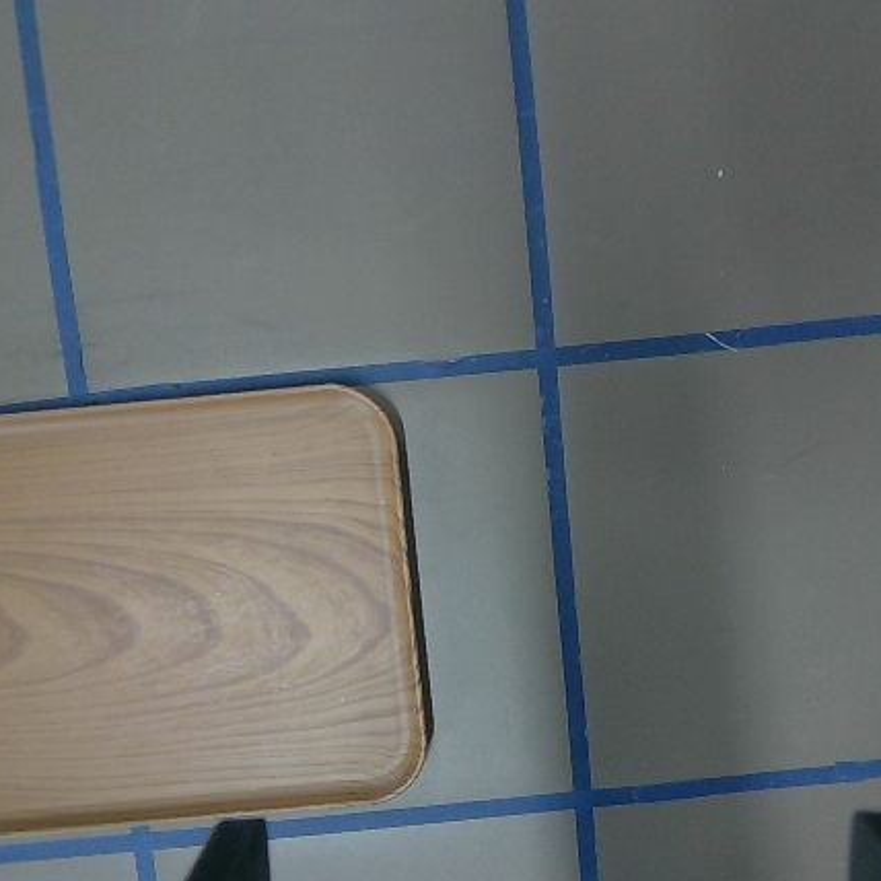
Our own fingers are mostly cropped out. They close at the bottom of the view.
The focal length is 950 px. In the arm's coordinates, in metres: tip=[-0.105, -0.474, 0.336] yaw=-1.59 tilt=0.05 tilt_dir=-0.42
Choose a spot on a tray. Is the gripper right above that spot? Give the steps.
Tray: at (114, 612)
Where the gripper would land: (496, 560)
Error right in the image ≈ -0.204 m
Error up in the image ≈ -0.022 m
Image right, in the arm's axes = (cos(yaw), sin(yaw)) = (cos(-1.59), sin(-1.59)) = (-0.019, -1.000)
Image up, in the arm's axes = (-sin(yaw), cos(yaw)) = (1.000, -0.019)
Move = error right × image right + error up × image up = -0.204 × (-0.019, -1.000) + (-0.022) × (1.000, -0.019) = (-0.018, 0.204) m
New position = tip + move = (-0.105, -0.474) + (-0.018, 0.204) = (-0.123, -0.270) m
Length of the move = √((-0.018)² + 0.204²) = 0.205 m
Lined up (within 0.02 m)? 0.205 ≥ 0.02, so no
